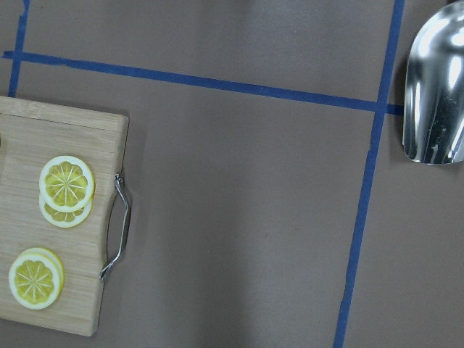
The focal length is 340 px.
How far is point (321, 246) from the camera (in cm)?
35.4
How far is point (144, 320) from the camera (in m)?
0.371
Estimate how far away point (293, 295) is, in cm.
35.8
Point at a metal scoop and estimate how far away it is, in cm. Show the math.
Pixel: (435, 95)
Endpoints: (433, 15), (433, 164)
Size in the image = 164 - 15 = 149 px
Real size ~ 14.0 cm
Distance from the camera = focal length * real size / size in the image = 340 * 14.0 / 149 = 31.9 cm
